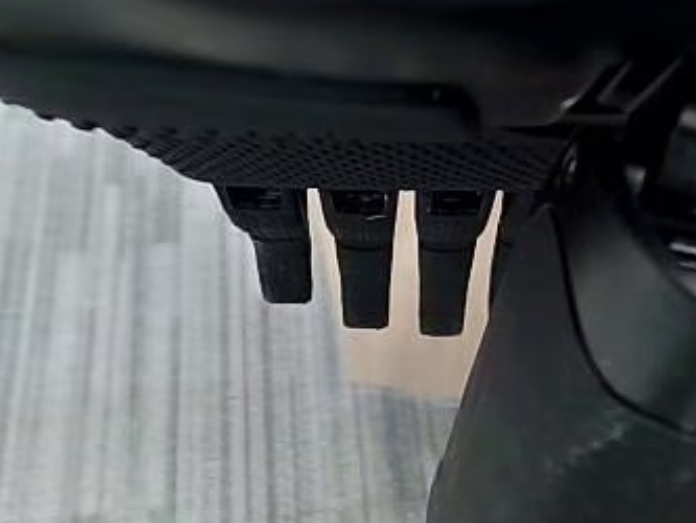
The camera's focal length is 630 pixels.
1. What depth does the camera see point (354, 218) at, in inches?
Somewhere near 5.2 inches.
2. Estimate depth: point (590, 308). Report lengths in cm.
6.0 centimeters from the camera.
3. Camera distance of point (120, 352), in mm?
It's roughly 662 millimeters from the lens.
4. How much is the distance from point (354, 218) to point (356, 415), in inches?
Straight line: 19.3 inches.
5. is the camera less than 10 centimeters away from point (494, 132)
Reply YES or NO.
YES
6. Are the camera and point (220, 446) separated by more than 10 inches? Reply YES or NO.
YES
